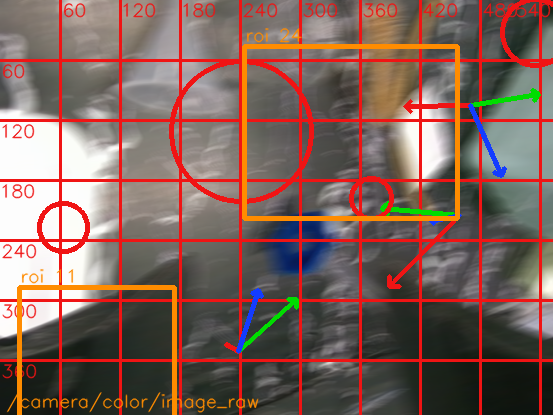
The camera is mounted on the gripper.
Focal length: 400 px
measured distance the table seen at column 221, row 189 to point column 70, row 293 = 11.9 centimeters
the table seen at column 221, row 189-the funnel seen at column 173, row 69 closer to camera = the funnel
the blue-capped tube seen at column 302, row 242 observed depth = 31.3 centimeters
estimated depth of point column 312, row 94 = 30.9 centimeters
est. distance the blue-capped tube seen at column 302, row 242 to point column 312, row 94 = 11.5 centimeters
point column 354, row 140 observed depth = 34.4 centimeters
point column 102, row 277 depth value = 27.1 centimeters
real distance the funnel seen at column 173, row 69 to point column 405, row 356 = 19.1 centimeters
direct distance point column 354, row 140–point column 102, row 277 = 22.5 centimeters
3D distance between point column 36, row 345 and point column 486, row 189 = 49.3 centimeters
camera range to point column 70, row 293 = 25.3 centimeters
